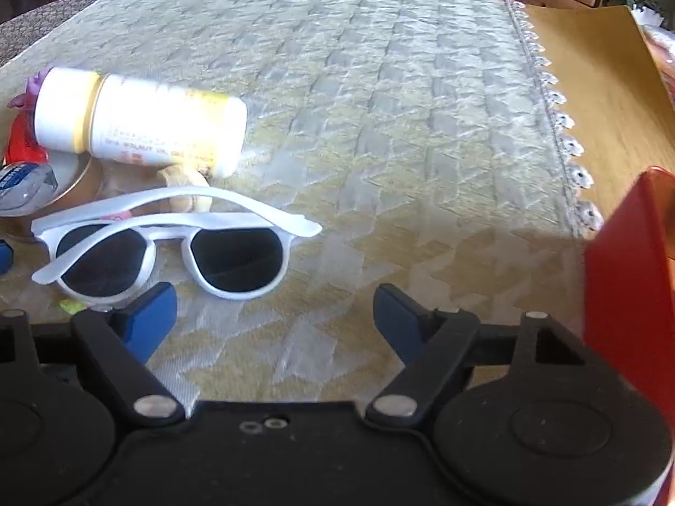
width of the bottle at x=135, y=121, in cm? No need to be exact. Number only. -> 4
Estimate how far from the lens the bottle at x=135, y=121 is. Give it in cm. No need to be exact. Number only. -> 18
